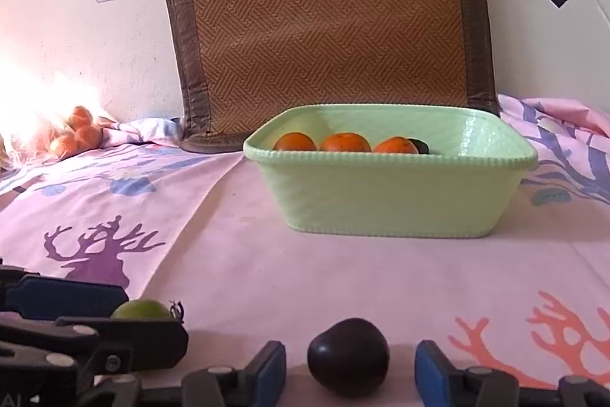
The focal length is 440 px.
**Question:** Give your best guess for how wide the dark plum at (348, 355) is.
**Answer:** I'd put it at 2.6 centimeters.

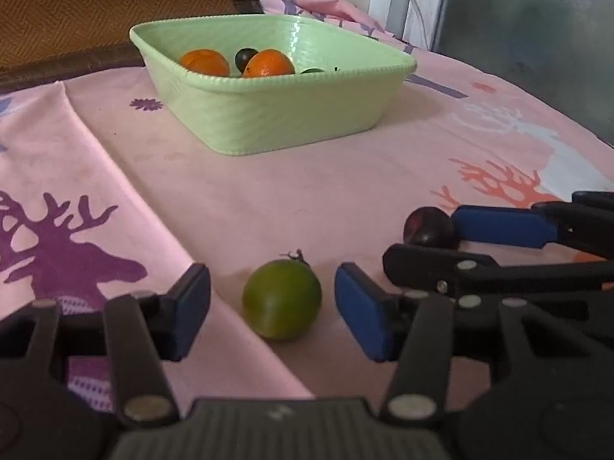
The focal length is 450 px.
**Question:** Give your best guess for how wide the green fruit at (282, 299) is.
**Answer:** I'd put it at 3.0 centimeters.

